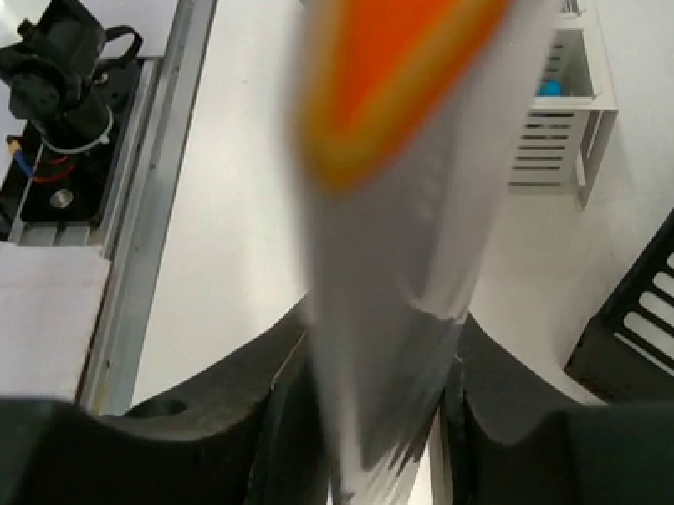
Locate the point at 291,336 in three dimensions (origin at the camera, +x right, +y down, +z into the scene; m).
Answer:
(-0.007, 0.013, 0.106)

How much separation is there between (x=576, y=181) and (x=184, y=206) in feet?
1.14

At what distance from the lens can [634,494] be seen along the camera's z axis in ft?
0.10

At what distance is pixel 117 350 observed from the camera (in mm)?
552

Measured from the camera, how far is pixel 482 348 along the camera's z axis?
9.8 centimetres

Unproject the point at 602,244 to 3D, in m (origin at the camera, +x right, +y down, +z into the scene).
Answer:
(0.228, -0.006, 0.540)

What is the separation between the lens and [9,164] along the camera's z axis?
0.66 m

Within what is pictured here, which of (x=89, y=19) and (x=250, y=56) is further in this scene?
(x=250, y=56)

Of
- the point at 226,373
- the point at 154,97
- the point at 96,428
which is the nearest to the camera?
the point at 96,428

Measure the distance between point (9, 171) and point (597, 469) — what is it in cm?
68.8

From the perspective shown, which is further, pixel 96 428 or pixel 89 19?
pixel 89 19

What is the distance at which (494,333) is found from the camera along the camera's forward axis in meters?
0.51

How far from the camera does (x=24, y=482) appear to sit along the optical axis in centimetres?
3.8

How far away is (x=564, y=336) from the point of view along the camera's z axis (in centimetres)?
50.3

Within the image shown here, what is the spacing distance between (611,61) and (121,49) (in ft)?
1.71

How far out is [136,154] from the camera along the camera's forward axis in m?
0.66

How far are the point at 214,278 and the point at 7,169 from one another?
9.39 inches
